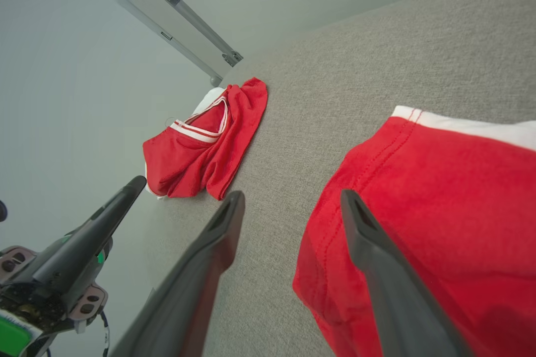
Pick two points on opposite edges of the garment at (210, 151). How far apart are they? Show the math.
Real size ~ 17.5 cm
Edges: (151, 191), (261, 118)
Size in pixels = sqrt((261 - 151)**2 + (191 - 118)**2) = 132 px
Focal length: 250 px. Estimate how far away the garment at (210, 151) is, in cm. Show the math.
Depth = focal length * real size / size in pixels = 250 * 17.5 / 132 = 33.1 cm
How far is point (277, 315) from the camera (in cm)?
18.7
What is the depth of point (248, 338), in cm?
19.7
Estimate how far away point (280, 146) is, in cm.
25.8
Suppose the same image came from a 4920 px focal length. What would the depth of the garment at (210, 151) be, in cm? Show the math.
Depth = focal length * real size / size in pixels = 4920 * 17.5 / 132 = 652.3 cm
